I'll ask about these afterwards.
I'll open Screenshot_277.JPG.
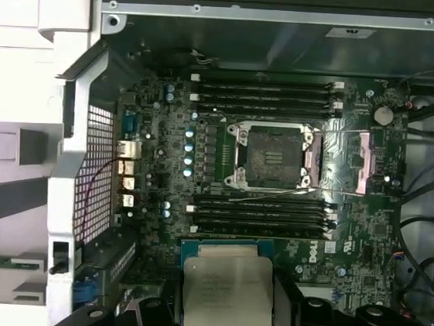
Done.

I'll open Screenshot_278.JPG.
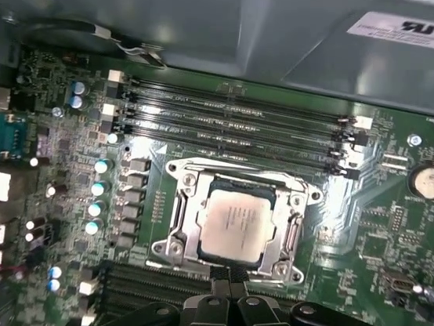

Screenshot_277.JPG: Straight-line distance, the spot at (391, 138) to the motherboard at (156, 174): twenty-six centimetres.
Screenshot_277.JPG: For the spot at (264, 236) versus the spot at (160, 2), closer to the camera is the spot at (160, 2).
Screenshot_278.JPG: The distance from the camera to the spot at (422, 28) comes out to eight centimetres.
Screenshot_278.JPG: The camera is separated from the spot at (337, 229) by twenty-one centimetres.
